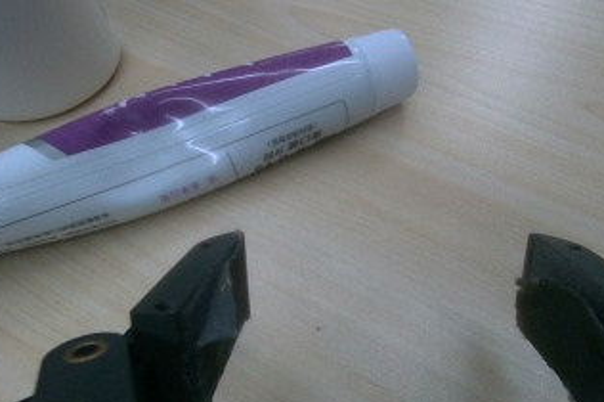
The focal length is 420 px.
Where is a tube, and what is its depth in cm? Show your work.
Pixel: (190, 136)
Endpoints: (155, 90), (190, 197)
Apparent size = √((190 − 155)² + (197 − 90)²) = 113 px
Physical size ≈ 3.7 cm
Depth = focal length × physical size / apparent size = 420 × 3.7 / 113 = 13.8 cm
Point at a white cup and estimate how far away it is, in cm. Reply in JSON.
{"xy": [29, 50], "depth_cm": 15.3}
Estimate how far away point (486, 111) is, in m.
0.170
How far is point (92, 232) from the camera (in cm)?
14.6
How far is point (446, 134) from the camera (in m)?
0.164
